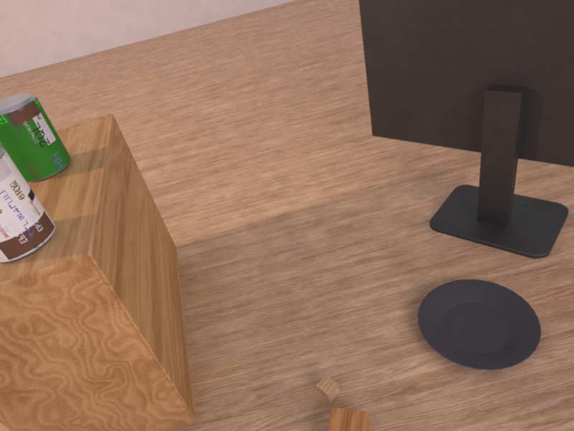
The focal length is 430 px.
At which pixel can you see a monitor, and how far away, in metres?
(478, 103), 0.744 metres

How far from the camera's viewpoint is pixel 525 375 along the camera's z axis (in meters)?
0.597

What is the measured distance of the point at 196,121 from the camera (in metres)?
1.632

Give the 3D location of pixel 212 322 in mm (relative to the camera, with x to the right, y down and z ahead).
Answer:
(-139, 199, 797)

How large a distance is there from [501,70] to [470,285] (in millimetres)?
354

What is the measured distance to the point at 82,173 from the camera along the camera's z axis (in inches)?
24.56

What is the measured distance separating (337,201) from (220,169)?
42.1cm

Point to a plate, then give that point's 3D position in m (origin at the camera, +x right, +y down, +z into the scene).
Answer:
(479, 324), at (0.302, 0.170, 0.672)

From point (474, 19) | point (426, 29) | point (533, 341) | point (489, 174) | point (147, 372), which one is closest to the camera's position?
point (147, 372)

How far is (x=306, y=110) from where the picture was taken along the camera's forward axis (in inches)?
58.72

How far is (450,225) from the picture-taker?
85.8 centimetres

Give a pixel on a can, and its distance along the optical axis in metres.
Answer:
(31, 138), 0.598 metres

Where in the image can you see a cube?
[328,388]

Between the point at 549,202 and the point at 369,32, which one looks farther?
the point at 549,202

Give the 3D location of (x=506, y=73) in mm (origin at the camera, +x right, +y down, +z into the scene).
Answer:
(352, -227, 688)

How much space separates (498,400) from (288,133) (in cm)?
99.2

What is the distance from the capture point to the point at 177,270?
36.43 inches

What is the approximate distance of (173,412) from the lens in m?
0.622

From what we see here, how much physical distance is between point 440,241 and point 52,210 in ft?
2.209

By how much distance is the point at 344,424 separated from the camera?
1.830ft

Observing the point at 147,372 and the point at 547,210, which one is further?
the point at 547,210
